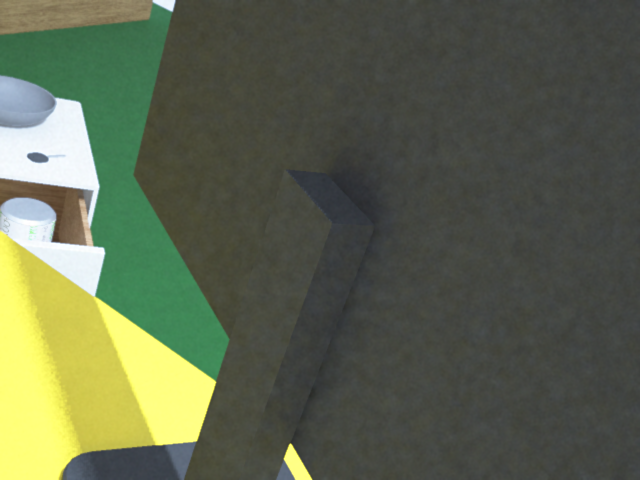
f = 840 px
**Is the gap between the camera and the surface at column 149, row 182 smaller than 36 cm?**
no

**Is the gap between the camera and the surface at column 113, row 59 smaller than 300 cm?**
no

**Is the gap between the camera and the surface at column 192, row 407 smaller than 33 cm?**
no

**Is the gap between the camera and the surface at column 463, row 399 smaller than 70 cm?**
yes

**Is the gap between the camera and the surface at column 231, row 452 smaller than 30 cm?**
no

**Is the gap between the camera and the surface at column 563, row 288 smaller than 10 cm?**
no

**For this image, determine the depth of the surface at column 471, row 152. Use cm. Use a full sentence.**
The camera sees the surface at column 471, row 152 at a depth of 35.6 cm.

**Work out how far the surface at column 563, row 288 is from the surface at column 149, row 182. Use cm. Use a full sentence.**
In the real scene, the surface at column 563, row 288 and the surface at column 149, row 182 are separated by 43.5 cm, point to point.

